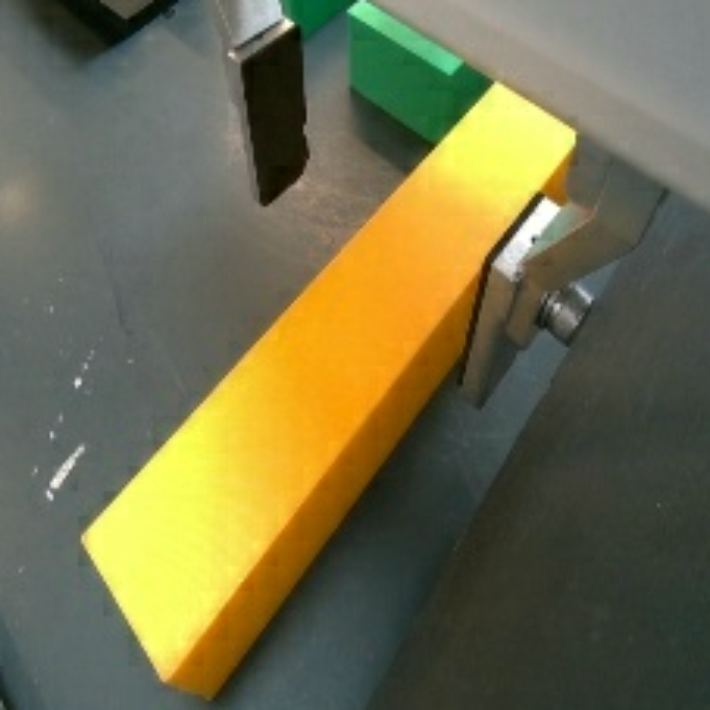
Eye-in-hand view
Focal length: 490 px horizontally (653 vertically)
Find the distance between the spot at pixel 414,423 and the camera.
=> The depth is 6.8 in.
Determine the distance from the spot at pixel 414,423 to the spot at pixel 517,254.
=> That's roughly 3.2 in.
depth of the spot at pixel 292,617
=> That's 5.8 in.
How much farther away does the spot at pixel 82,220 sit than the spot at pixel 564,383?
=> The spot at pixel 82,220 is 2.3 in farther back.
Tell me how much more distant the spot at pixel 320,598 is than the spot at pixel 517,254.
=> 1.9 in more distance.
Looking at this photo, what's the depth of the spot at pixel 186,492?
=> About 4.9 in.
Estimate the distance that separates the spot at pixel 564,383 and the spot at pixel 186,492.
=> About 4.7 in, straight-line.
